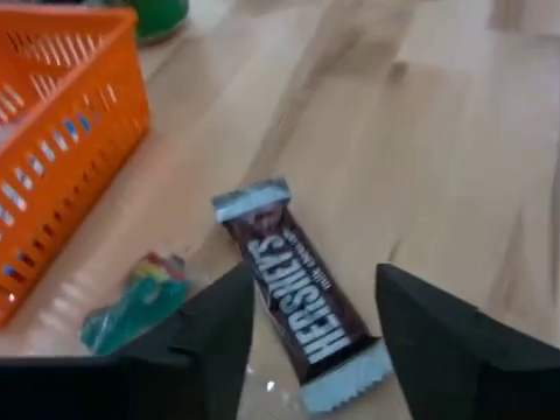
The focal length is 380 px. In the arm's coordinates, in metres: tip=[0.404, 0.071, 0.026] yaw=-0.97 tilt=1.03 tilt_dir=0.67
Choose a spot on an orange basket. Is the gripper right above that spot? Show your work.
Orange basket: pixel (11, 152)
Spot straight below the gripper: (320, 313)
Gap right in the picture ≈ -0.103 m
Gap up in the picture ≈ 0.045 m
Picture right, in the arm's axes = (cos(yaw), sin(yaw)) = (cos(-0.97), sin(-0.97)) = (0.565, -0.825)
Picture up, in the arm's axes = (-sin(yaw), cos(yaw)) = (0.825, 0.565)
Move = gap right * picture right + gap up * picture up = -0.103 * (0.565, -0.825) + 0.045 * (0.825, 0.565) = (-0.021, 0.110) m
New position = tip + move = (0.404, 0.071) + (-0.021, 0.110) = (0.383, 0.181) m
Length of the move = sqrt((-0.021)^2 + 0.110^2) = 0.112 m
Lined up (within 0.02 m)? 0.112 >= 0.02, so no
